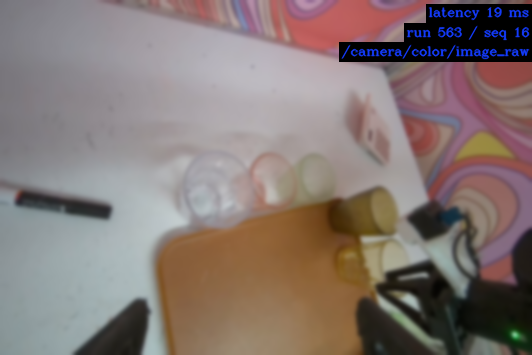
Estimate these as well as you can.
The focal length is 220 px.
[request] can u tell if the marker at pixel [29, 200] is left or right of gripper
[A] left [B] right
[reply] [A] left
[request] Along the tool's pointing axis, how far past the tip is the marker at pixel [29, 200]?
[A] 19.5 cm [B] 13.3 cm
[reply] [B] 13.3 cm
